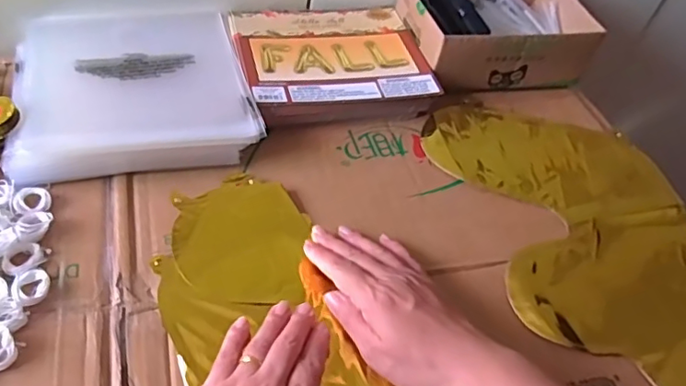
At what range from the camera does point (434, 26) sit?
61.7cm

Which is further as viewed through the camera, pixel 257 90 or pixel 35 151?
pixel 257 90

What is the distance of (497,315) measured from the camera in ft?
1.57

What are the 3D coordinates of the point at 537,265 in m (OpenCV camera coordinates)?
(0.157, 0.060, 0.512)

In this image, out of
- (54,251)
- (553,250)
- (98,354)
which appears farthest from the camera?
(553,250)

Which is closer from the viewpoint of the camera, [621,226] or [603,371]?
[603,371]

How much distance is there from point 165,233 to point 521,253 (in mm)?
300

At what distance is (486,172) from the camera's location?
578mm

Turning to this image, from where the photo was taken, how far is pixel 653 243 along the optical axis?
1.787 ft

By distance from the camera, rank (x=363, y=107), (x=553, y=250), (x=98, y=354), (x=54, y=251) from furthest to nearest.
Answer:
1. (x=363, y=107)
2. (x=553, y=250)
3. (x=54, y=251)
4. (x=98, y=354)

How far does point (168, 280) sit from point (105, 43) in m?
0.29

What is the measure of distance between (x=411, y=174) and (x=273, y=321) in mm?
214

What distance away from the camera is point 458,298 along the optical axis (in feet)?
1.59

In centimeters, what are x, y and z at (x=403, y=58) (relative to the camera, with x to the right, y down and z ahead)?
(6.2, -14.4, 62.9)

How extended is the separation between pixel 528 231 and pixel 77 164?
0.40 metres

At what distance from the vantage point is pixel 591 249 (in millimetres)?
527

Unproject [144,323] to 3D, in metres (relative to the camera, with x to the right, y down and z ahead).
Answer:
(-0.148, 0.097, 0.410)

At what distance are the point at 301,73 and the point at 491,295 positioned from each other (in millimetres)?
279

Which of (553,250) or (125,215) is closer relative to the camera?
(125,215)

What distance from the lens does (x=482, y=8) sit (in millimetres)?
713

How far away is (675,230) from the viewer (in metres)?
0.56

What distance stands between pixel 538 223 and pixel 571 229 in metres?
0.03

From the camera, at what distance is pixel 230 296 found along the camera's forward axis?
0.44m
